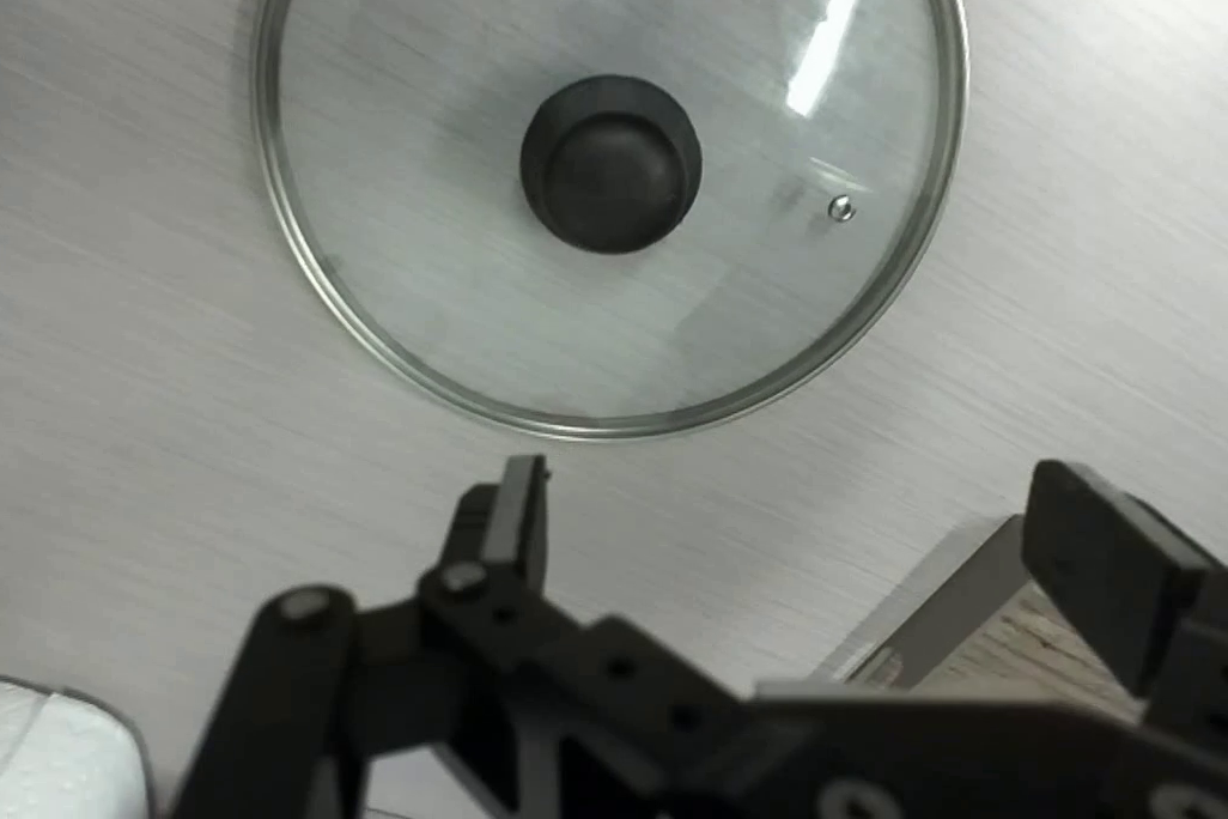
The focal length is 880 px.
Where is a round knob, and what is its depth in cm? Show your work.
Location: (608, 146)
Edge pixels: (611, 76), (611, 253)
Apparent size = 253 - 76 = 177 px
Actual size ≈ 5.6 cm
Depth = focal length * actual size / apparent size = 880 * 5.6 / 177 = 27.8 cm
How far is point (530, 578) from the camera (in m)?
0.127
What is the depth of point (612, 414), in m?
0.375
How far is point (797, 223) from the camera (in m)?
0.334
